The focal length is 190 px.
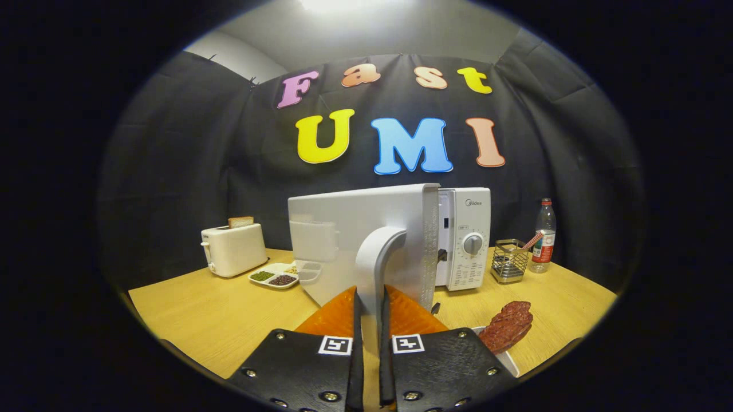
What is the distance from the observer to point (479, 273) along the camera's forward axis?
0.309 meters

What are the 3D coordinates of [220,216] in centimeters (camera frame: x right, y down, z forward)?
(-80.8, 1.9, 76.4)

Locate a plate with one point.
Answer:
[507,357]

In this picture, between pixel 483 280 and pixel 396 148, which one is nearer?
pixel 483 280

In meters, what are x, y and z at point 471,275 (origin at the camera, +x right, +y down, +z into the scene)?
(0.192, 0.138, 0.311)

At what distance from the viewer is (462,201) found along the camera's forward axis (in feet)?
0.973

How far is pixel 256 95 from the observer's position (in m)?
0.835

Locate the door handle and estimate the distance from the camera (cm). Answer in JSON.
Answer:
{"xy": [375, 269], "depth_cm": 11.3}

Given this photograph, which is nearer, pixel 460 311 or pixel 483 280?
pixel 460 311

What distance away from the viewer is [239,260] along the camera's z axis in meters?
0.447

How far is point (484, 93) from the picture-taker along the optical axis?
701 millimetres

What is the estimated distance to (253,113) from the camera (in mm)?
827

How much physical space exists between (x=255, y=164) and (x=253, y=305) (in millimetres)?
823

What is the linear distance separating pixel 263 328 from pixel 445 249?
367 millimetres

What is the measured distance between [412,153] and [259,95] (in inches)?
43.90

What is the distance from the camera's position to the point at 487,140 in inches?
27.58

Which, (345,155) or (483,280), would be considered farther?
(345,155)

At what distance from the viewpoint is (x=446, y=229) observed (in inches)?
12.43

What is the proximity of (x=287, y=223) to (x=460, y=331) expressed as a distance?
85.4 cm
